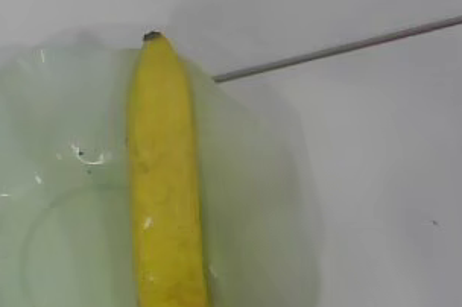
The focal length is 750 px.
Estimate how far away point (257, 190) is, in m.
0.417
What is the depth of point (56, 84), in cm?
40.8
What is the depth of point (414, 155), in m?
0.443
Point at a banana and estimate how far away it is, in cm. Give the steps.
Position in the image: (161, 134)
Edge pixels: (133, 235), (201, 226)
Apparent size = √((201 - 133)² + (235 - 226)²) = 69 px
True size ≈ 3.6 cm
Distance from the camera = focal length · true size / apparent size = 750 · 3.6 / 69 = 39.1 cm
